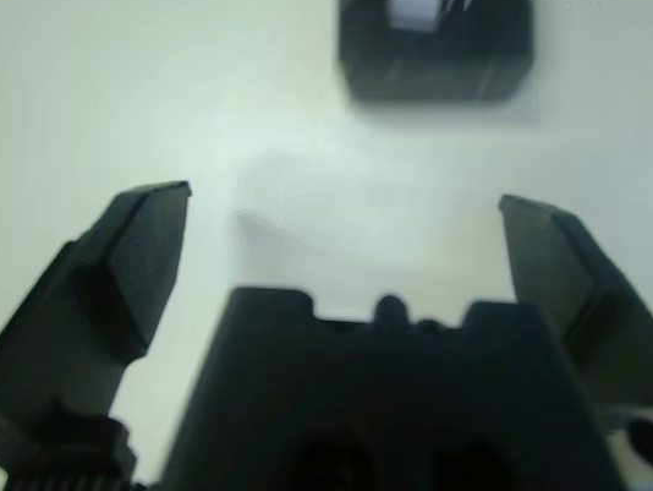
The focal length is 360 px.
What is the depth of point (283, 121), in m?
0.143
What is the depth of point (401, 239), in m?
0.134
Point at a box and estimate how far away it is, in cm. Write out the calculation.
Pixel: (433, 56)
Edge pixels: (340, 18), (532, 18)
Apparent size = 532 − 340 = 192 px
Actual size ≈ 6.1 cm
Distance from the camera = focal length × actual size ÷ apparent size = 360 × 6.1 ÷ 192 = 11.4 cm
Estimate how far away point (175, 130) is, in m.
0.148
